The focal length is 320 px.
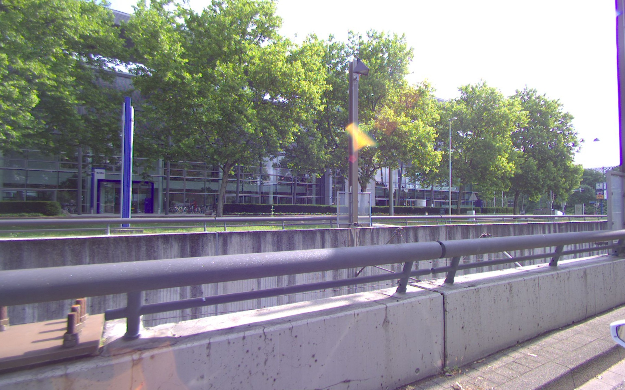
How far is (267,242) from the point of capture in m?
10.2

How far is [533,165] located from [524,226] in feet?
81.4

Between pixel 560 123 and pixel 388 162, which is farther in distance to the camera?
pixel 560 123

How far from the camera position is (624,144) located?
5597 mm

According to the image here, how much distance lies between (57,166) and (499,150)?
169 ft

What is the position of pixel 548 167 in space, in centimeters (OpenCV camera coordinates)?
(2817, -346, 3872)

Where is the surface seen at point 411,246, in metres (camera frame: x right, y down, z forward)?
(4.05, 1.99, 13.45)

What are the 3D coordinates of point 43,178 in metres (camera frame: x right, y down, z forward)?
(-33.32, -2.27, 39.36)

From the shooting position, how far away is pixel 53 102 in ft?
53.1

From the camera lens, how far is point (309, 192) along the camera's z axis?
62.7 meters

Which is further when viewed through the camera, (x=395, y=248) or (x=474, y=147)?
(x=474, y=147)

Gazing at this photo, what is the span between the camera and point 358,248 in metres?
12.0

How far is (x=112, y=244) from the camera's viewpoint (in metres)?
8.02

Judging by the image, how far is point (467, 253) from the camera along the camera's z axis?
15386 mm

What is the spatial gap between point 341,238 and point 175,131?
1517cm

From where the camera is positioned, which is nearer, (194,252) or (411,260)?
(194,252)

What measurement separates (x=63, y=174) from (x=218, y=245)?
4241cm

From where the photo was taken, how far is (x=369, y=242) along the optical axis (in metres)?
12.3

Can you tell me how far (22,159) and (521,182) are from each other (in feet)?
204

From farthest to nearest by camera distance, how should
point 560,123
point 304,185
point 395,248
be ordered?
point 304,185 → point 560,123 → point 395,248

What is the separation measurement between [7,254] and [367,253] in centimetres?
1025

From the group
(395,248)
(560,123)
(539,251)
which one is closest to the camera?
(539,251)

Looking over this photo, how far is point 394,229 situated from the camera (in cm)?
1297
